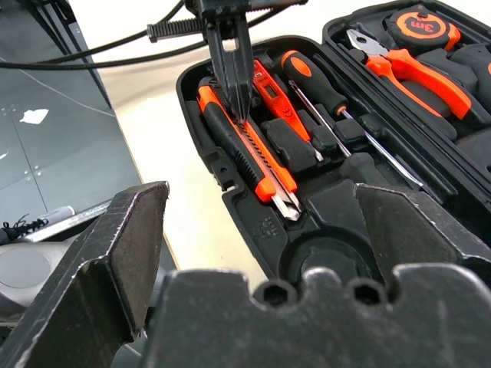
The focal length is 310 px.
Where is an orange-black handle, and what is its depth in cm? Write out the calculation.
Location: (275, 99)
Endpoints: (270, 109), (287, 96)
Size in the image = √((287 - 270)² + (109 - 96)²) = 21 px
Physical size ≈ 1.8 cm
Depth = focal length × physical size / size in the image = 310 × 1.8 / 21 = 26.6 cm
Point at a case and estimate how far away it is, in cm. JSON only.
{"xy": [327, 237], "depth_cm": 18.9}
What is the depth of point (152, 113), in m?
0.281
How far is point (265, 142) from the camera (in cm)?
22.8
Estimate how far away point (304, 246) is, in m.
0.187
